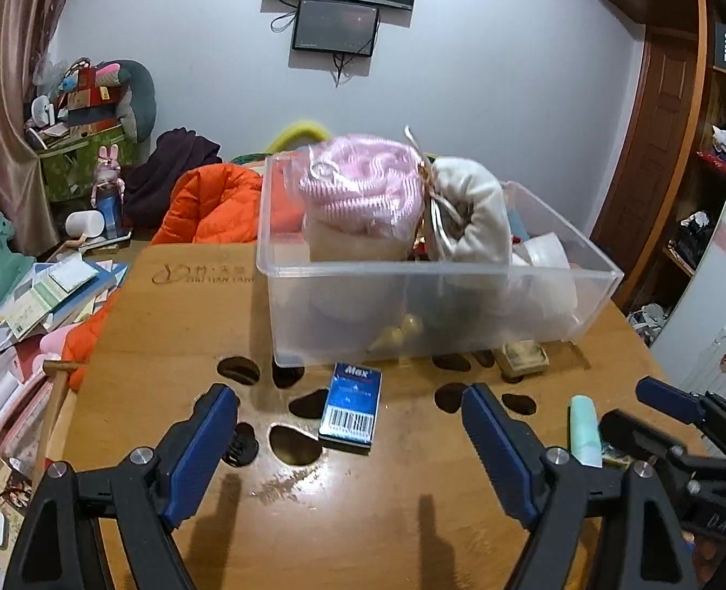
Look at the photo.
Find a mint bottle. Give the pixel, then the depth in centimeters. (583, 429), 16 cm
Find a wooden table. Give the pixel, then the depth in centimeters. (351, 545), 12 cm
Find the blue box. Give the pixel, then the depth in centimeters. (351, 407), 16 cm
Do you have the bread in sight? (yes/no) no
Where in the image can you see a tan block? (521, 357)
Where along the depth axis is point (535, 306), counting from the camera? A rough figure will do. 20 cm
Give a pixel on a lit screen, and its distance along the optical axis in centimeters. not in view
